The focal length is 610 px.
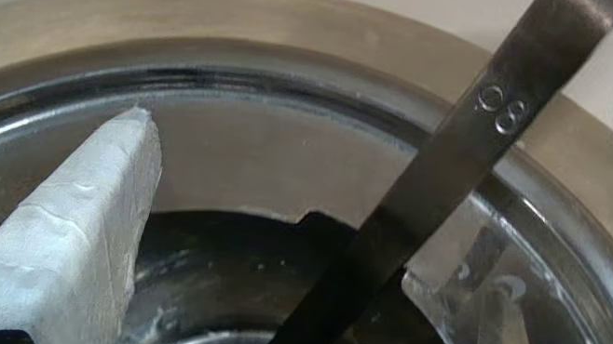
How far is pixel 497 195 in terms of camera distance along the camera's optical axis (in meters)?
0.161

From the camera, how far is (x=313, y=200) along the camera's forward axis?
6.40 inches

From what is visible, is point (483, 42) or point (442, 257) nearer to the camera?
point (442, 257)

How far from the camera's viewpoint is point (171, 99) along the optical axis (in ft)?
0.595

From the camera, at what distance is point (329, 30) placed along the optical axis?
194mm

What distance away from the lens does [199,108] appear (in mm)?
180

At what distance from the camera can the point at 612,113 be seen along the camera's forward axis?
0.615 feet

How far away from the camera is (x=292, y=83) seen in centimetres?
18.2

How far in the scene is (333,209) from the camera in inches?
6.36

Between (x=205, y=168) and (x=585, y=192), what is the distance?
10.4 cm

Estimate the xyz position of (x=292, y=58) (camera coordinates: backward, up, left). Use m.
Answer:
(-0.187, 0.036, 0.004)

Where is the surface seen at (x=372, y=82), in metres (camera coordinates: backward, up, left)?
(-0.182, 0.027, -0.020)

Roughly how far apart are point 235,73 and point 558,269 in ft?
0.353

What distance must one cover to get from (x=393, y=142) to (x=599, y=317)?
0.071 m

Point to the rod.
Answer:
(552, 41)

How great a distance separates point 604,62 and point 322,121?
10.3 cm
